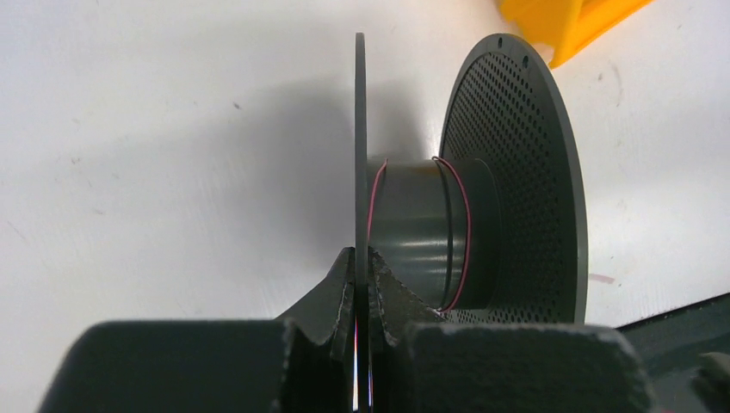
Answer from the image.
<question>How far does the camera sit from the point at [54, 138]?
[1] 45.5 inches
[2] 10.6 inches
[3] 21.9 inches</question>
<answer>[2] 10.6 inches</answer>
<question>Which is the more faraway one, the point at [453, 243] or the point at [646, 210]?
[1] the point at [453, 243]
[2] the point at [646, 210]</question>
<answer>[2] the point at [646, 210]</answer>
<question>Quick check: how far is the point at [453, 243] from the point at [646, 210]?
[1] 11.0 inches
[2] 5.1 inches
[3] 23.5 inches
[4] 50.4 inches</question>
<answer>[1] 11.0 inches</answer>
<question>Quick one: depth of the point at [708, 287]?
[1] 9.0 inches
[2] 5.7 inches
[3] 14.2 inches
[4] 22.6 inches</question>
<answer>[3] 14.2 inches</answer>
<question>I'd like the distance from the camera to the point at [120, 183].
[1] 11.0 inches
[2] 21.0 inches</question>
<answer>[1] 11.0 inches</answer>
